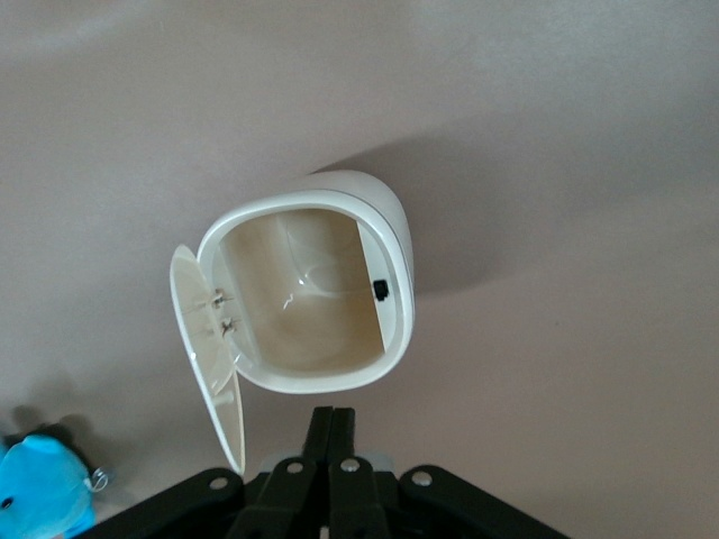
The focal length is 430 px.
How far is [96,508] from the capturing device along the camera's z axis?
1.846 feet

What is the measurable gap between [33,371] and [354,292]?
402 millimetres

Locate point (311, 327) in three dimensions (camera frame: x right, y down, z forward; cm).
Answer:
(-4.3, 4.6, 34.9)

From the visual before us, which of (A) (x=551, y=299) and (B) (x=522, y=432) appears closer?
(A) (x=551, y=299)

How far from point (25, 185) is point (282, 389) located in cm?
34.0

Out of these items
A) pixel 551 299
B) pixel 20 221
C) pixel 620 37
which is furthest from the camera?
pixel 20 221

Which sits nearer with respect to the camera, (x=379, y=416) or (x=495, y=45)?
(x=495, y=45)

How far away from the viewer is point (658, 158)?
329 mm

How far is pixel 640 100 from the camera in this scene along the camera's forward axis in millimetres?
317

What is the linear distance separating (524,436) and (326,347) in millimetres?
250

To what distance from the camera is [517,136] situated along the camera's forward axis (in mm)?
338

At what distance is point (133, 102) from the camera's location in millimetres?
370

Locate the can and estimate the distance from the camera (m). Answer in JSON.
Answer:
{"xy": [319, 291], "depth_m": 0.389}

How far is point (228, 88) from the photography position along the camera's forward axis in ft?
1.166

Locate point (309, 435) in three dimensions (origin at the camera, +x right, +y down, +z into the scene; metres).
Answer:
(-0.016, 0.048, 0.126)

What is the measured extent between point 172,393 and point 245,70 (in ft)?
1.142

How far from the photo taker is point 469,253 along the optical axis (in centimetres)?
37.8

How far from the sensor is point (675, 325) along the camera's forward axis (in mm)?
374
